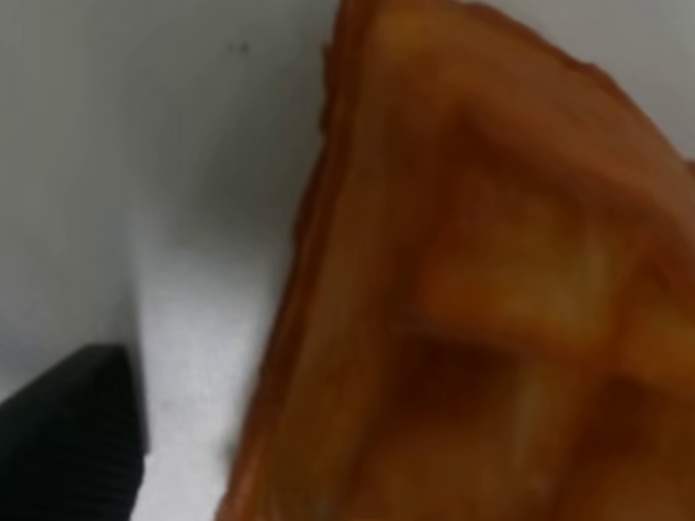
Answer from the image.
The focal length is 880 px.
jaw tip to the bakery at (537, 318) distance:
0.030 metres
